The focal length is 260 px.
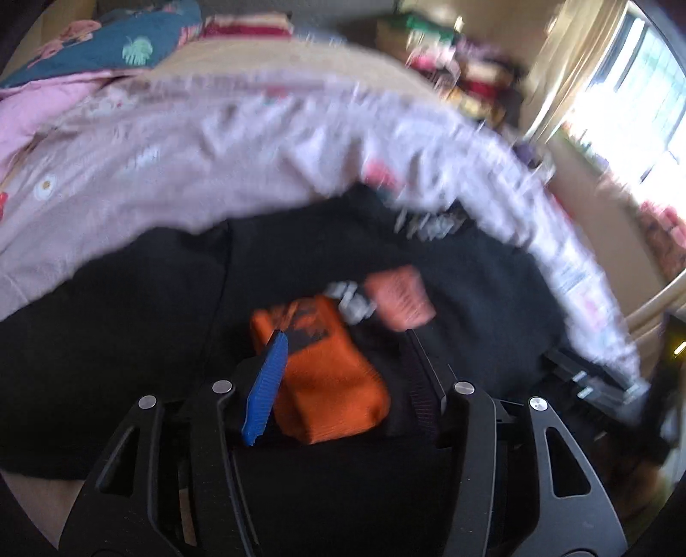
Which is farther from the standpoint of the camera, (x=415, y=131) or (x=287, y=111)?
(x=415, y=131)

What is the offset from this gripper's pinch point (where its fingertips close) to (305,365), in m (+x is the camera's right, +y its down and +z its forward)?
(-0.020, 0.016, 0.007)

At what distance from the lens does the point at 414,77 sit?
942 millimetres

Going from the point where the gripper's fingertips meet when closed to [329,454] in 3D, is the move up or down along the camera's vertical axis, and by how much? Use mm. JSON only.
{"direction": "down", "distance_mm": 68}

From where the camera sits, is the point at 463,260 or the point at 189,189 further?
the point at 463,260

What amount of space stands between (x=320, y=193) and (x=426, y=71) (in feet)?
4.89

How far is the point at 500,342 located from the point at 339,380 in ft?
0.54

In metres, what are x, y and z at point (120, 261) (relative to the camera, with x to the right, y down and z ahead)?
(-0.147, -0.008, 0.129)

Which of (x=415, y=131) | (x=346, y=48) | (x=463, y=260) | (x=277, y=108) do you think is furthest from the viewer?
(x=346, y=48)

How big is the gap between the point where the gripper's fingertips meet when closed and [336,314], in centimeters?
3.4

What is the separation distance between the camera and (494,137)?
0.63 meters

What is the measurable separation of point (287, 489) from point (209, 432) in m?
0.09

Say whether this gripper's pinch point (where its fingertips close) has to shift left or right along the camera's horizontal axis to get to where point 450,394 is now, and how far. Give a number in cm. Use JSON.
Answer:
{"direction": "right", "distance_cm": 3.4}

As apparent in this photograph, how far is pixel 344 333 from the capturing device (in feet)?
0.52

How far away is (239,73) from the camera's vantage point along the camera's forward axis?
34.0 centimetres

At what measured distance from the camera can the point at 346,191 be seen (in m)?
0.23

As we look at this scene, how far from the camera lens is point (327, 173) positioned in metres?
0.28

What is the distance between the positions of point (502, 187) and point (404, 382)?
0.47 m

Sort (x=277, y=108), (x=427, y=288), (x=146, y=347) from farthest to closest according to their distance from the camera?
1. (x=277, y=108)
2. (x=427, y=288)
3. (x=146, y=347)

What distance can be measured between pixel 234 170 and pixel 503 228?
365 mm

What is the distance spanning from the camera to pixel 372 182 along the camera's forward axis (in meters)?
0.29

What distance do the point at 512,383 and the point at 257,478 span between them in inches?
8.28

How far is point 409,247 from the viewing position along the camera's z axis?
23.0 centimetres

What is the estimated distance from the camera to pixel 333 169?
0.950 ft

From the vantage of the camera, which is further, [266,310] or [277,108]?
[277,108]

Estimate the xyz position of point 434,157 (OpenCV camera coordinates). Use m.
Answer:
(0.155, -0.196, 0.397)

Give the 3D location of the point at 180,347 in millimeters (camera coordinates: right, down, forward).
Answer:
(-94, 43, 127)
